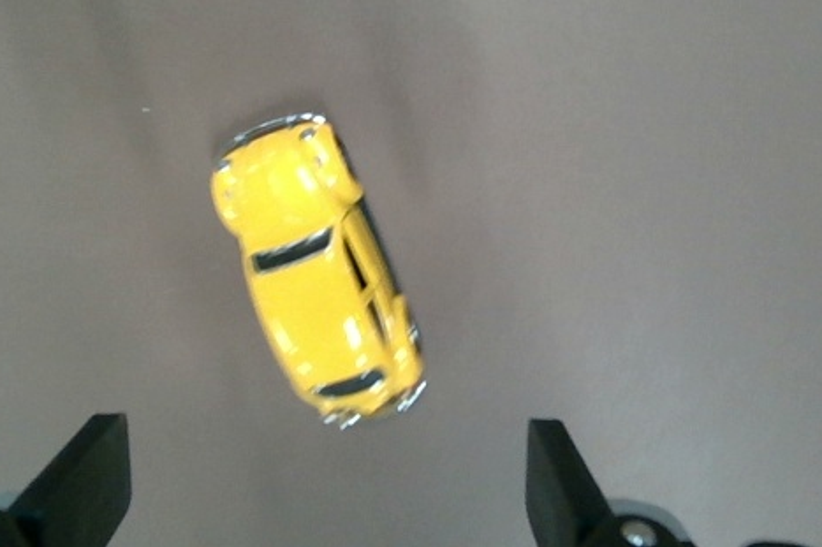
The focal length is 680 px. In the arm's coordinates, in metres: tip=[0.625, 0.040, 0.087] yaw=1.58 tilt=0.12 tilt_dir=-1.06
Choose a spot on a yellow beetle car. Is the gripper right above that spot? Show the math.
Yellow beetle car: at (317, 287)
Where the gripper would land: (363, 338)
Offset right in the picture ≈ -0.014 m
Offset up in the picture ≈ 0.017 m
Picture right, in the arm's axes = (cos(yaw), sin(yaw)) = (cos(1.58), sin(1.58)) = (-0.009, 1.000)
Picture up, in the arm's axes = (-sin(yaw), cos(yaw)) = (-1.000, -0.009)
Move = offset right × picture right + offset up × picture up = -0.014 × (-0.009, 1.000) + 0.017 × (-1.000, -0.009) = (-0.017, -0.014) m
New position = tip + move = (0.625, 0.040) + (-0.017, -0.014) = (0.608, 0.026) m
Distance to move = √((-0.017)² + (-0.014)²) = 0.022 m
Lined up (within 0.02 m)? 0.022 ≥ 0.02, so no
